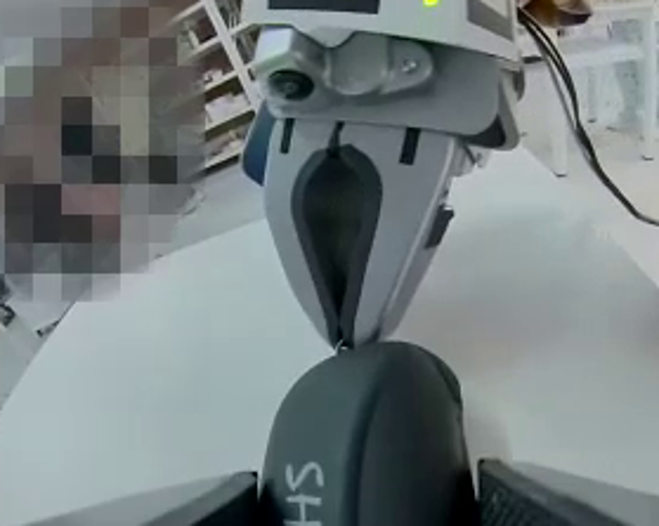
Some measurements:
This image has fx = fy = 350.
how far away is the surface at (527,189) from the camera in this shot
Looks like 26.3 cm.

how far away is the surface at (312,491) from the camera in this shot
Looks like 9.2 cm.

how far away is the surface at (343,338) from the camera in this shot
Looks like 16.0 cm.

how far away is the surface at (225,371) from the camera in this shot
Looks like 23.3 cm.

